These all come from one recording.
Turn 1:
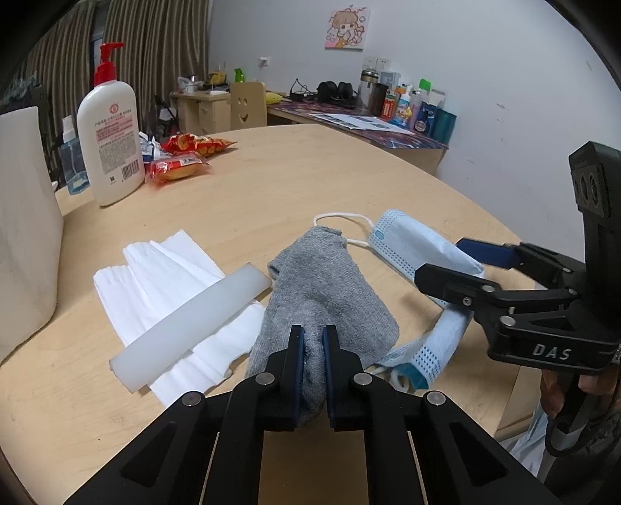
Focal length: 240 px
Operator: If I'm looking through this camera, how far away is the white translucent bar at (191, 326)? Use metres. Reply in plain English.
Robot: It's roughly 0.112 metres from the lens.
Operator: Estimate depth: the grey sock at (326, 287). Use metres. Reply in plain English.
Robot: Roughly 0.121 metres.
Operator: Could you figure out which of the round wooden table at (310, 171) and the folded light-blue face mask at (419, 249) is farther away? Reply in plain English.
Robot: That would be the round wooden table.
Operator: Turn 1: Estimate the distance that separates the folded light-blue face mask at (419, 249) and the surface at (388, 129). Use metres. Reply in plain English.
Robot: Looks like 0.675 metres.
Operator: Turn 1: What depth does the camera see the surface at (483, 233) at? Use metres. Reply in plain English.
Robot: Roughly 0.264 metres.
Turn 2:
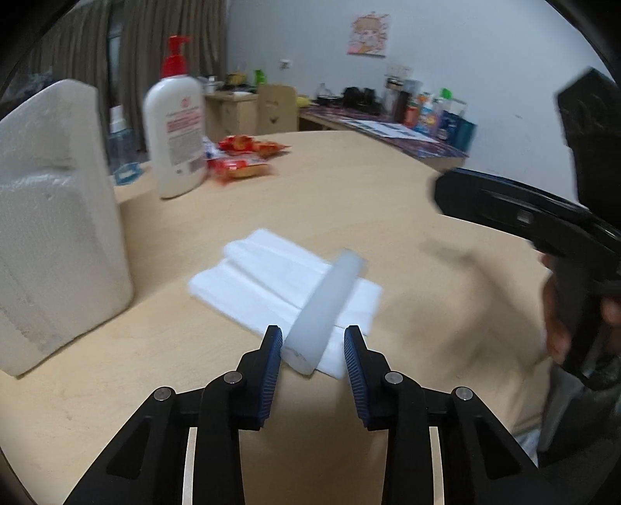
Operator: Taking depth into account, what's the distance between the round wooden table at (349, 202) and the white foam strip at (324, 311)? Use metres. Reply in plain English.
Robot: Just about 0.163 metres.
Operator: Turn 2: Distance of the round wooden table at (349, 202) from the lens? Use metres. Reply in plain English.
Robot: The camera is 0.270 metres from the round wooden table at (349, 202).
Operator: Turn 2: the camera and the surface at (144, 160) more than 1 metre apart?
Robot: Yep
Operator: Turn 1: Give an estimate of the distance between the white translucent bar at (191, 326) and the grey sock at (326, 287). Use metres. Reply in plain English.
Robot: roughly 0.075 metres
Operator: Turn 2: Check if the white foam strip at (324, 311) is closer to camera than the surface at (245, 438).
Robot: Nope
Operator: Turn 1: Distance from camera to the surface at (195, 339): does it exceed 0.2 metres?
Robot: Nope
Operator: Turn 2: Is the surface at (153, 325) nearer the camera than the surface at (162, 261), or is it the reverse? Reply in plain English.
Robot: Closer: the surface at (153, 325)
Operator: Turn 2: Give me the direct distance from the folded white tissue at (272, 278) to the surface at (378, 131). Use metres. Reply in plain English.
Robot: ~0.665 metres
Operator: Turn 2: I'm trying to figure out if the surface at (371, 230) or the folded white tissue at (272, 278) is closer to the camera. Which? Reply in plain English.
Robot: The folded white tissue at (272, 278) sits closer.
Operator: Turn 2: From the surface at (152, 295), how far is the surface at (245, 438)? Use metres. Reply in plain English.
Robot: 0.119 metres
